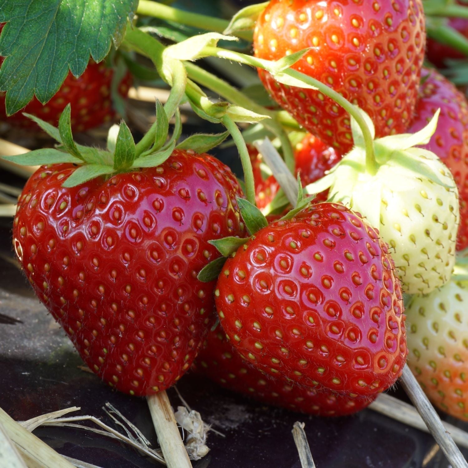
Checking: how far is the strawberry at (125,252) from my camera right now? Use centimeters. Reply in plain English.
Along the camera's viewing axis, the strawberry at (125,252) is 14.7 centimeters out.
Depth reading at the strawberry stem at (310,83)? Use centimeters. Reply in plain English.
Relative to the camera, the strawberry stem at (310,83) sits at a depth of 15.4 centimeters.
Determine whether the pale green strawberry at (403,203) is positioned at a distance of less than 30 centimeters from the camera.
Yes
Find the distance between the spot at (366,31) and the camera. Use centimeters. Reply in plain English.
Measured from the camera, the spot at (366,31) is 16.4 centimeters away.
